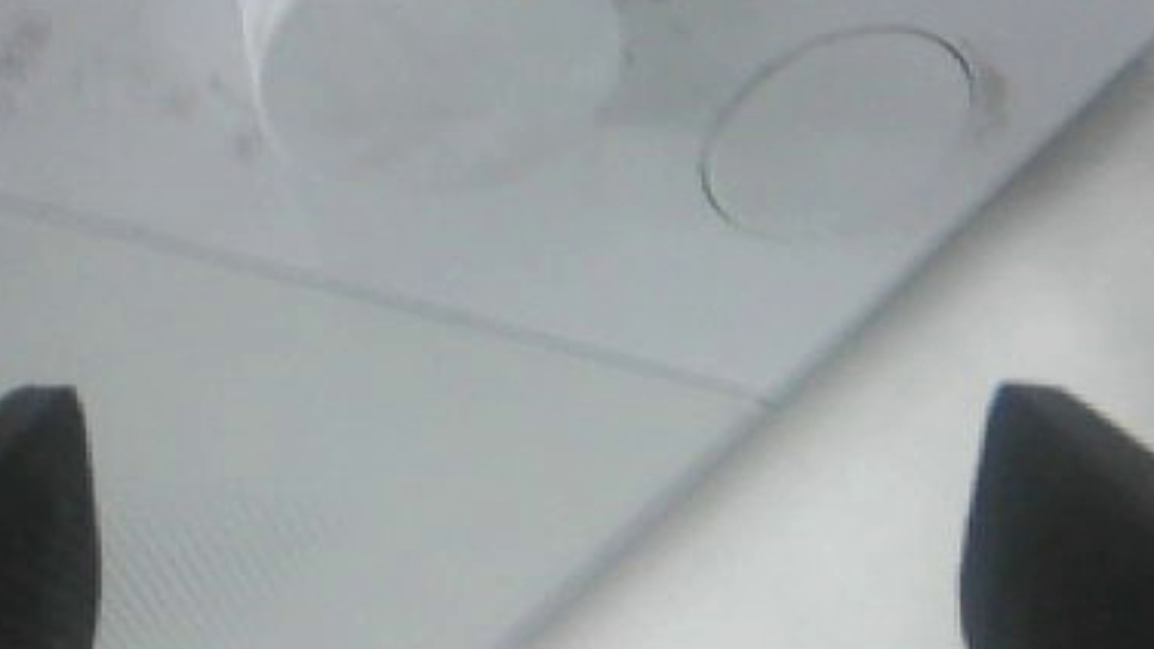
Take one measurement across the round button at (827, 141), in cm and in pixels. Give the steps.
Real size ≈ 3.5 cm
Edges: (736, 220), (944, 41)
Size in the image = sqrt((944 - 736)^2 + (220 - 41)^2) = 274 px
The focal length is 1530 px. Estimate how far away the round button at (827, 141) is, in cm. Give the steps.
Distance from the camera = focal length * real size / size in the image = 1530 * 3.5 / 274 = 19.5 cm
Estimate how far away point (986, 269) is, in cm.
22.3
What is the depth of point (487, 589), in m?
0.25
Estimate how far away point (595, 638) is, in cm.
26.1
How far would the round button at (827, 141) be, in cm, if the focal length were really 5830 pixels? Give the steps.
Distance from the camera = focal length * real size / size in the image = 5830 * 3.5 / 274 = 74.5 cm
